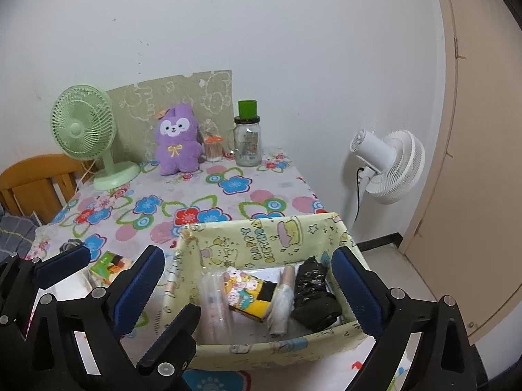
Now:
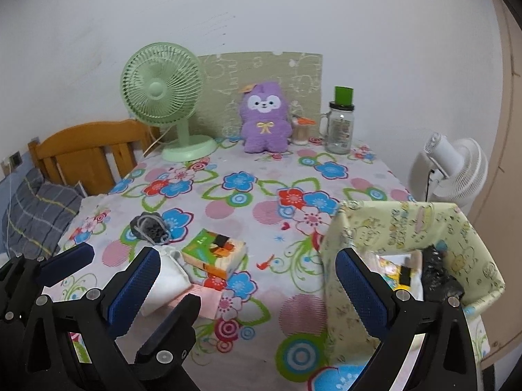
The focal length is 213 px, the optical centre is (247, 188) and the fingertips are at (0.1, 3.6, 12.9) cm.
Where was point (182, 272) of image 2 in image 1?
[88, 285]
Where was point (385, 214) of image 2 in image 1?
[234, 233]
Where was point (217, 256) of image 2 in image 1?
[111, 272]
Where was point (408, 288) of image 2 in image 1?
[268, 303]
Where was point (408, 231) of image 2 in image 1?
[272, 246]
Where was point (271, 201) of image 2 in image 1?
[168, 221]
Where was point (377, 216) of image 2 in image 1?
[225, 235]
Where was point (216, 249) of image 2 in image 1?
[111, 266]
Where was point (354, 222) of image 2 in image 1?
[204, 241]
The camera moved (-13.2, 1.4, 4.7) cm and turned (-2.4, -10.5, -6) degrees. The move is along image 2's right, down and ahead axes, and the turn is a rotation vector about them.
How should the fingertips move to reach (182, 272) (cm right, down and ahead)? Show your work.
Match in image 1: (88, 285)
Lens distortion: too large to triangulate
Depth ≈ 23.0 cm
Right of the camera ≈ -7.6 cm
Down from the camera ≈ 10.0 cm
From the fingertips = (right, down, depth) − fingertips = (-7.6, 10.0, 23.0) − (0.1, 3.6, 12.9) = (-7.7, 6.4, 10.1) cm
Is that point where the fingertips would close? no
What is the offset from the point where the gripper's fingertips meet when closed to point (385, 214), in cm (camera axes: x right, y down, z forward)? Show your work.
Match in image 1: (234, 233)
Lens distortion: too large to triangulate
Depth ≈ 20.4 cm
Right of the camera ≈ 15.8 cm
Down from the camera ≈ 2.9 cm
From the fingertips = (right, down, depth) − fingertips = (15.8, 2.9, 20.4) − (0.1, 3.6, 12.9) = (15.7, -0.7, 7.5) cm
Is that point where the fingertips would close? no
